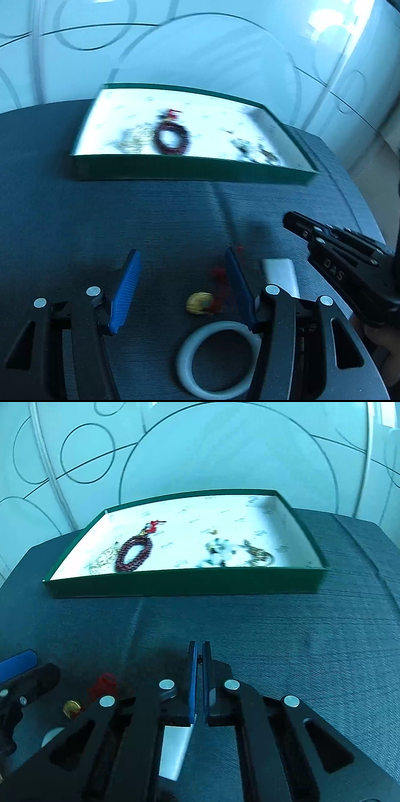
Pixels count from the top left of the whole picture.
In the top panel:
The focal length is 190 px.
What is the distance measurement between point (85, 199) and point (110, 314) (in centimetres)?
13.1

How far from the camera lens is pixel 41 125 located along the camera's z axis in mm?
206

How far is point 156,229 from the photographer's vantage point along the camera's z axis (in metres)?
0.161

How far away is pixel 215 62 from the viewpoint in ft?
1.052

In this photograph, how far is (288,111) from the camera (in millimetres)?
460

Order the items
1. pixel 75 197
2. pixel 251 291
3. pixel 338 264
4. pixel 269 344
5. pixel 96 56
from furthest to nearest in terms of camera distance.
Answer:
1. pixel 96 56
2. pixel 75 197
3. pixel 338 264
4. pixel 251 291
5. pixel 269 344

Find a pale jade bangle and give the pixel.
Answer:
[217,361]

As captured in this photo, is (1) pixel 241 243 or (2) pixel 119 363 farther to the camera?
(1) pixel 241 243

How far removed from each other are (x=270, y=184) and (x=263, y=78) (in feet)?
0.962

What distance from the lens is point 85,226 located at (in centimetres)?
14.2

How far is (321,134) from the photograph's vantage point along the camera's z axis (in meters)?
0.580

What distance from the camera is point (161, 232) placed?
0.161 metres

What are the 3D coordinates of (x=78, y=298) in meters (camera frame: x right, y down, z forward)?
(-0.048, 0.040, 0.058)

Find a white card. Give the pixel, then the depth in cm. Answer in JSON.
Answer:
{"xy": [280, 274], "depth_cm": 16.2}

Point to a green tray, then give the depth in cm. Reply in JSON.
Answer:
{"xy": [181, 175], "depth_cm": 20.0}

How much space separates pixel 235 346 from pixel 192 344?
0.036 metres

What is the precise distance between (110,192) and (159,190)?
0.050 m

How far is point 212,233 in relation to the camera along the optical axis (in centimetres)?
17.5

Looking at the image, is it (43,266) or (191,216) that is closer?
(43,266)

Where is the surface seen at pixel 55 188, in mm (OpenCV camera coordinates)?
(-145, -13, 154)
